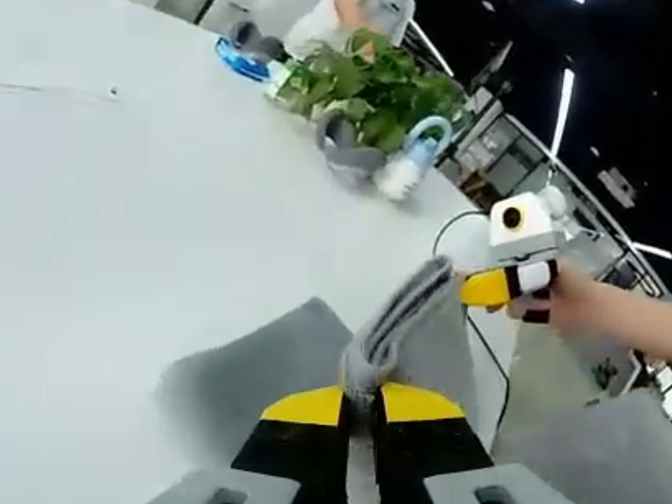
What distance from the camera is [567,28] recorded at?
2417mm

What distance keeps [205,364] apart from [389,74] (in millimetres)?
636

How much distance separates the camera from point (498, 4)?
9.716 ft

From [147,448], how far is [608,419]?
424 millimetres

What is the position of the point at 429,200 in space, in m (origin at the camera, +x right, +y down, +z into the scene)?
(0.279, -0.155, 1.017)

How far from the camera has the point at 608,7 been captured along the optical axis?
1685mm

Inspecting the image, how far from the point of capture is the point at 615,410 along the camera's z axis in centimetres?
26.8

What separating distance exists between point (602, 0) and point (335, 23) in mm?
2510

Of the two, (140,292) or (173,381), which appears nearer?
(173,381)

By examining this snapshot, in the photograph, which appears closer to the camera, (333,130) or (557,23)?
(333,130)

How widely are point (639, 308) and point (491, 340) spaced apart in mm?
289

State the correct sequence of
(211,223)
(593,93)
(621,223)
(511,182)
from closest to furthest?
(211,223)
(593,93)
(621,223)
(511,182)

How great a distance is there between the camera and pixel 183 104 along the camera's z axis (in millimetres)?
444

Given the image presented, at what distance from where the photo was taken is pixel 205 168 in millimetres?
371

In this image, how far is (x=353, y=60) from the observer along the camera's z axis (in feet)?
2.227

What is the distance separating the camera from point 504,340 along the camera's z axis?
58.3 cm

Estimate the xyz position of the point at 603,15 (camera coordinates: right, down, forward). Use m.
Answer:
(2.287, -2.051, 1.825)

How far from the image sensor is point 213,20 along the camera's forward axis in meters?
2.770

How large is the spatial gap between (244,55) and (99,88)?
504 millimetres

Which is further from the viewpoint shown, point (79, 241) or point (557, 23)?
point (557, 23)

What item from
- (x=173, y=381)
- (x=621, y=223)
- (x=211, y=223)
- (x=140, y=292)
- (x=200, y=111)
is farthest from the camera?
(x=621, y=223)

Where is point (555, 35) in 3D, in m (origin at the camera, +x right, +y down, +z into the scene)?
(2.328, -2.333, 2.672)

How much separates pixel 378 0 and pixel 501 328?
141.1 cm
